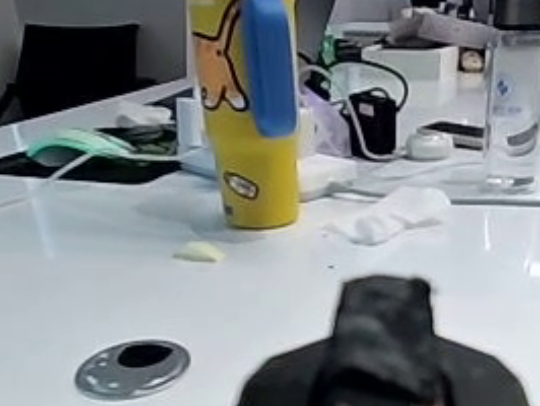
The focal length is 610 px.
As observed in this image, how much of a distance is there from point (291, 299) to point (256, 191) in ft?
0.486

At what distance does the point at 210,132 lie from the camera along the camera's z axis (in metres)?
0.512

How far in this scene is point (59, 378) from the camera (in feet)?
1.001

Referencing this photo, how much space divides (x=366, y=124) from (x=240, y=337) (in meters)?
0.453

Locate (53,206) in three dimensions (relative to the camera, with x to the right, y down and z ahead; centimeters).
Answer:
(-18.6, 0.7, 58.5)

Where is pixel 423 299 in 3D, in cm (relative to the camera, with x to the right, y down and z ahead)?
(2.2, 1.3, 8.5)

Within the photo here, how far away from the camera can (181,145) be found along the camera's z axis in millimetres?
756

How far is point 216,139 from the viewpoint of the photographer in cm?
51.0

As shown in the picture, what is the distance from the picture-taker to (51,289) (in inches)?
16.11

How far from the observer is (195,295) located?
389mm

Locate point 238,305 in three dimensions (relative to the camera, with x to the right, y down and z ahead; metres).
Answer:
(-0.019, 0.061, 0.368)

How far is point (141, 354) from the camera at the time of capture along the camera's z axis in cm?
32.0

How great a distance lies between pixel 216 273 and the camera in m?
0.420

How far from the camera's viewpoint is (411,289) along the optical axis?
0.086m
